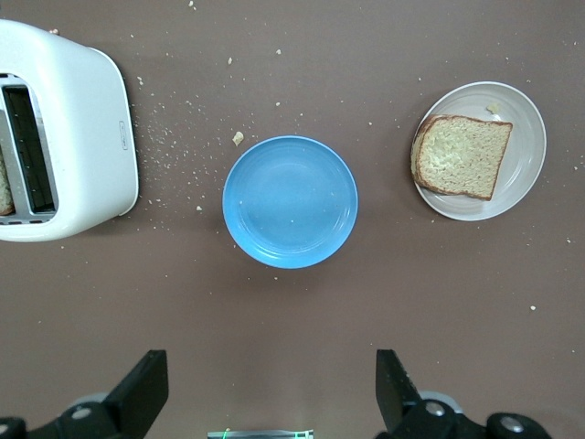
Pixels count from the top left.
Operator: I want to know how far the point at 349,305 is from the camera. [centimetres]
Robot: I'd say 58.7 centimetres.
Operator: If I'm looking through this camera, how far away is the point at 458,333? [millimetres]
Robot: I'd say 605 millimetres.
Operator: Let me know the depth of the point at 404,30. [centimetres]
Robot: 48.4 centimetres.
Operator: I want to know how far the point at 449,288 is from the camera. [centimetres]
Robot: I'd estimate 58.3 centimetres.
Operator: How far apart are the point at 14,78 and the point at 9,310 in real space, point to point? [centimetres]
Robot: About 41.6 centimetres, straight-line.
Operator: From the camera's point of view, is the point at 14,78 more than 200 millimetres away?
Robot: yes
